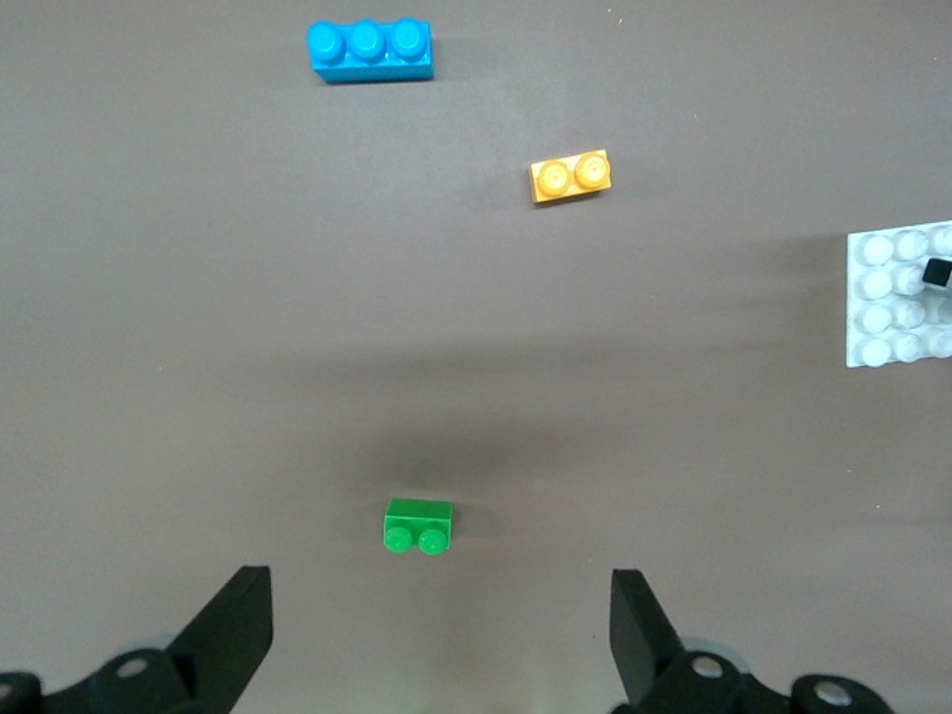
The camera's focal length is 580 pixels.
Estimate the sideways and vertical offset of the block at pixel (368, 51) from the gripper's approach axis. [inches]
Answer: left 3.0 in, up 10.9 in
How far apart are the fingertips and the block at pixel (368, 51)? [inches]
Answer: 16.4 in
